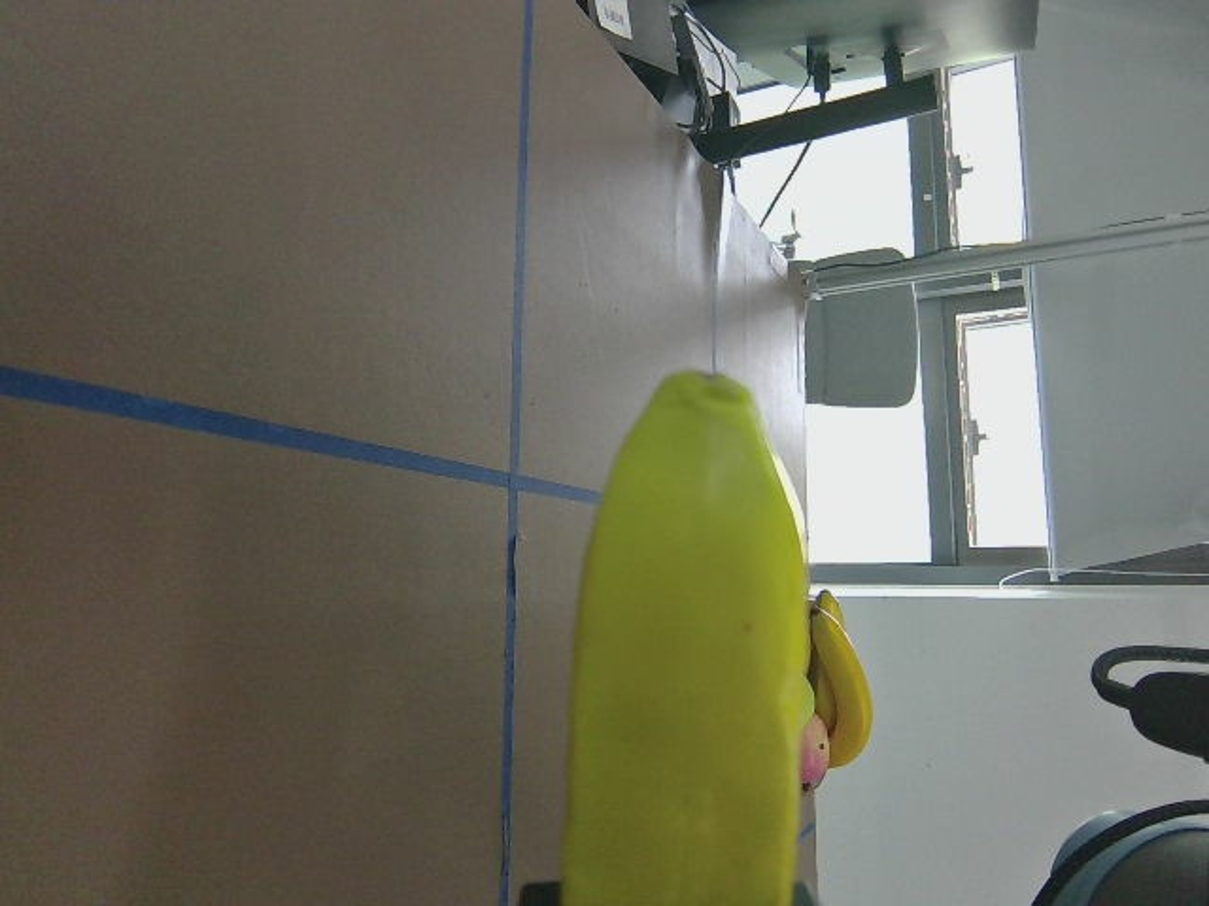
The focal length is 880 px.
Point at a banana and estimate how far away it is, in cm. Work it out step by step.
Position in the image: (690, 703)
Opposite edges: (577, 636), (803, 648)
Span in pixels = √((803 − 577)² + (648 − 636)²) = 226 px
Real span ≈ 3.4 cm
Depth = focal length × real span / span in pixels = 880 × 3.4 / 226 = 13.2 cm
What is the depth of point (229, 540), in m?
0.383
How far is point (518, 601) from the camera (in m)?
0.586
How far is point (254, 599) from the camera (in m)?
0.394
